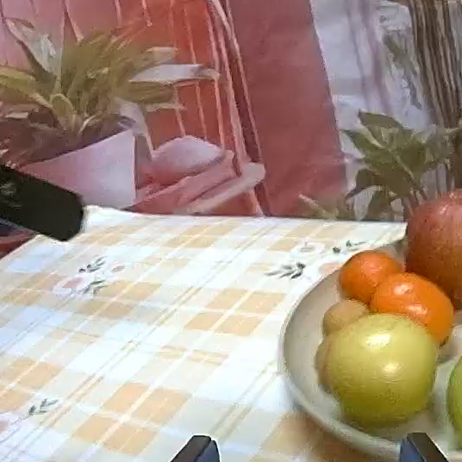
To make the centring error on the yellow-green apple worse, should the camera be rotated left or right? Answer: Left.
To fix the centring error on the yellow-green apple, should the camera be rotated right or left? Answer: Right.
